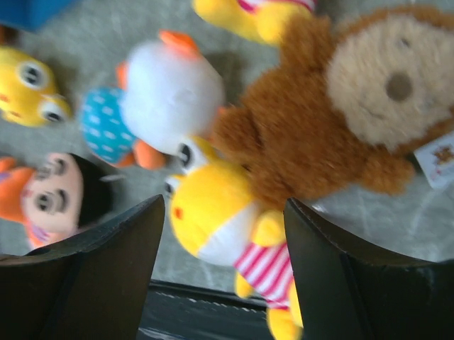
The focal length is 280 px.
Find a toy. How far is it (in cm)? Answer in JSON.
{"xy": [32, 102], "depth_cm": 41.4}
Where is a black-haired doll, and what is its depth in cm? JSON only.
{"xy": [55, 198], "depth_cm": 35.7}
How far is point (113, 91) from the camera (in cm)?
31.5
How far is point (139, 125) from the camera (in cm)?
28.8
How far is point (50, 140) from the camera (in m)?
0.494
